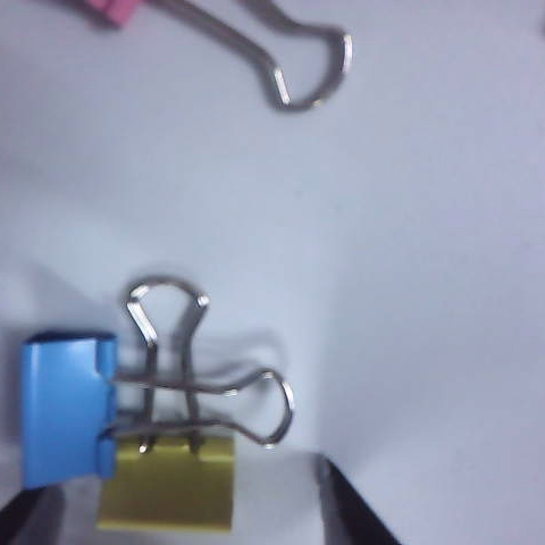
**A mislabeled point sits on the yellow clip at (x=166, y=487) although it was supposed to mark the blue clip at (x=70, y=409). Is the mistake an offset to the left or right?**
right

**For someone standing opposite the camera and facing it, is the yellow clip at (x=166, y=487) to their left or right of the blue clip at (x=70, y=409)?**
left

